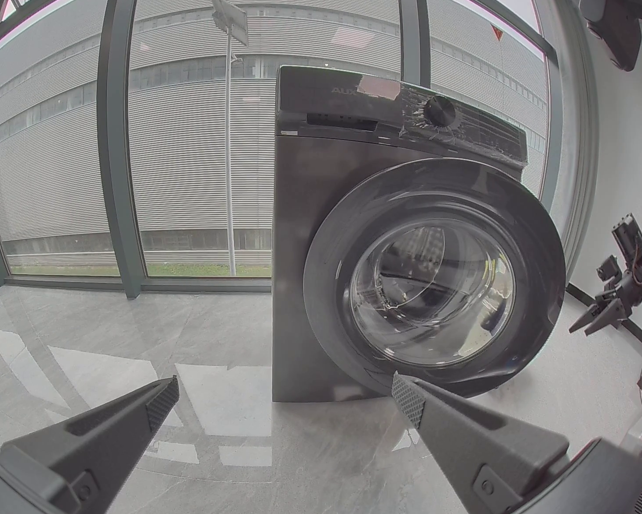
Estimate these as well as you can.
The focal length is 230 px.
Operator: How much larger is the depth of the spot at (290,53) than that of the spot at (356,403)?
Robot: 20.0 centimetres.
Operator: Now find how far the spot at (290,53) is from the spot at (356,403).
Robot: 145.2 centimetres.
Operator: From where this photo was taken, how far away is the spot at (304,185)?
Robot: 38.7 centimetres.
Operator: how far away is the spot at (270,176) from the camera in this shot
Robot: 106.7 centimetres.
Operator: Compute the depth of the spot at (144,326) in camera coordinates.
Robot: 81.3 centimetres.
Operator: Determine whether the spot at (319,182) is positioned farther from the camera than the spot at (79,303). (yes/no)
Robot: No.
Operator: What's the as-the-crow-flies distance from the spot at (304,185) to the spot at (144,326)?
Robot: 97.3 centimetres.
